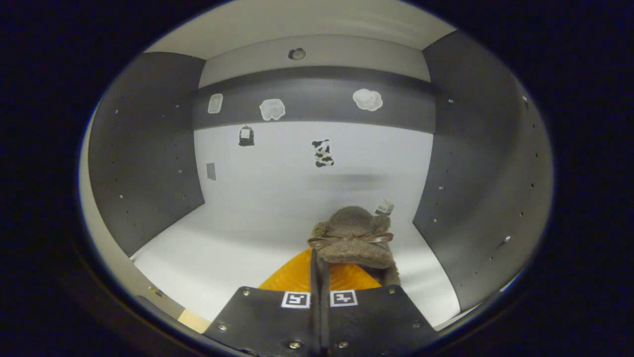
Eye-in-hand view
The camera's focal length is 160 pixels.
What depth does the camera see point column 280, row 284 at?

Roughly 7.9 cm.

Point column 246, row 172 and point column 323, row 127: which one is nearer to the camera?

Point column 323, row 127 is in front.

Quick sanity check: point column 206, row 201 more than 78 cm out from the camera?

no

the depth at point column 298, row 114?

Its depth is about 22.5 cm.

Please tell me the depth of point column 420, row 278 as seen from the camera.

Roughly 15.9 cm from the viewpoint.

Find the distance between point column 246, row 172 and point column 215, row 286.

Roughly 22.6 cm.

How far is point column 298, row 114 located from point column 420, row 278?

approx 34.2 cm

the depth at point column 215, row 286?

13.8 cm, roughly.

